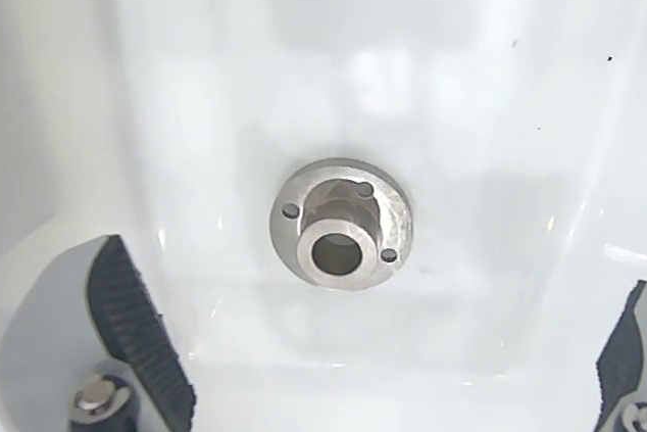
The breadth of the small metal flanged bushing is about 5.5 centimetres.
